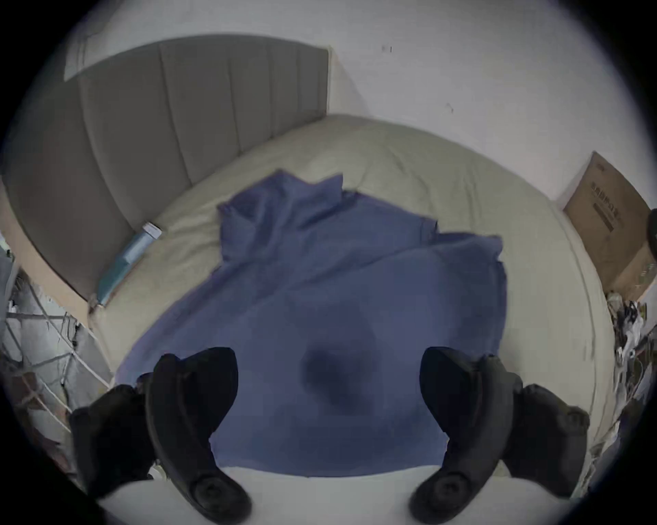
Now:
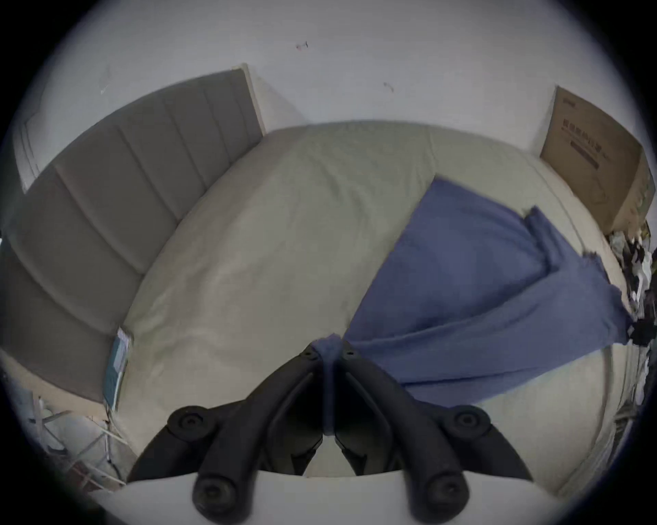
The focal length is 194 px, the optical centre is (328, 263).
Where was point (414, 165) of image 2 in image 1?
[462, 175]
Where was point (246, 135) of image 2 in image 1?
[316, 107]
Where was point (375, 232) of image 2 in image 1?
[434, 206]
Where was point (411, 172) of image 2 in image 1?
[459, 178]
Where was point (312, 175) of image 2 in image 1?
[379, 153]
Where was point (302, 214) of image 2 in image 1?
[373, 175]
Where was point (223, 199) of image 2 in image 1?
[292, 147]
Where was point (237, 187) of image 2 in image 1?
[307, 143]
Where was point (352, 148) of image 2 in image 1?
[412, 147]
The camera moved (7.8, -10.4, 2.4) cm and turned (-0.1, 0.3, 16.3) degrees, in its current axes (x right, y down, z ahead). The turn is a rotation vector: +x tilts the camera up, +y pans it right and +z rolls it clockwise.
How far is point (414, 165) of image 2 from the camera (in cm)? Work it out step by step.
Same point in image 1: (462, 175)
Lens distortion: too large to triangulate
Depth ~ 39.4 cm
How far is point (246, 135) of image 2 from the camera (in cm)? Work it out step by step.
Same point in image 1: (316, 107)
Lens distortion: too large to triangulate
Depth ~ 63.6 cm
